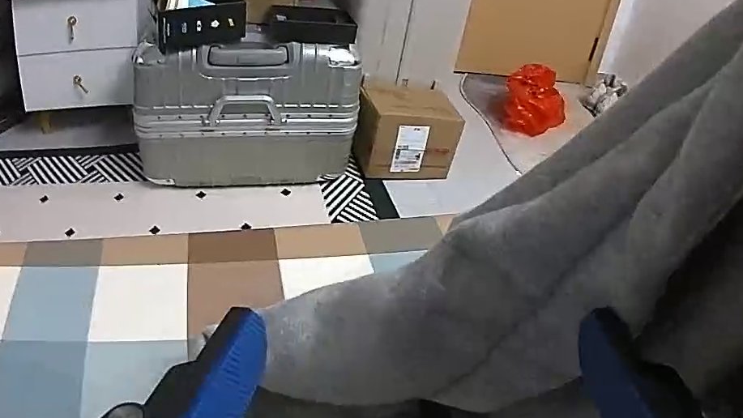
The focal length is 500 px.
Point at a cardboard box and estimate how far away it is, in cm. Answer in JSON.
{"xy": [410, 141], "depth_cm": 123.9}
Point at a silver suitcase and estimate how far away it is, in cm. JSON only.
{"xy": [248, 113], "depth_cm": 109.9}
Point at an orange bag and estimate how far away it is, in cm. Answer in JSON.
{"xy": [534, 108], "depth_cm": 162.2}
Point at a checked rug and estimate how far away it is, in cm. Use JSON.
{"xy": [17, 323], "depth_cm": 27.6}
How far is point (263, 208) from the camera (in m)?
1.08
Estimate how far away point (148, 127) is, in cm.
101.2
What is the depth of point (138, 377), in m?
0.28
